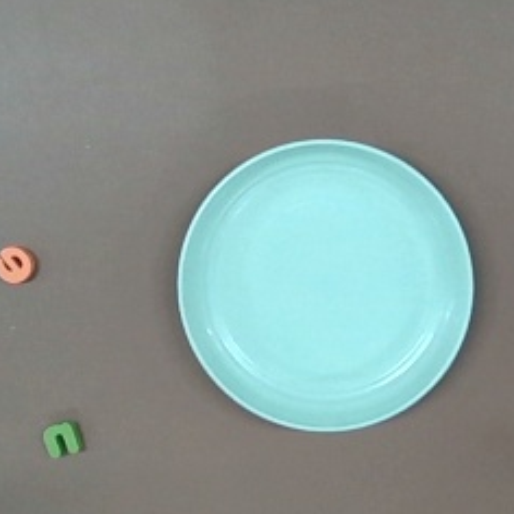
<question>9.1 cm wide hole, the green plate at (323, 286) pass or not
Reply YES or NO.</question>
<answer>NO</answer>
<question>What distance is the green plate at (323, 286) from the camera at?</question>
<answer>Around 58.4 cm</answer>
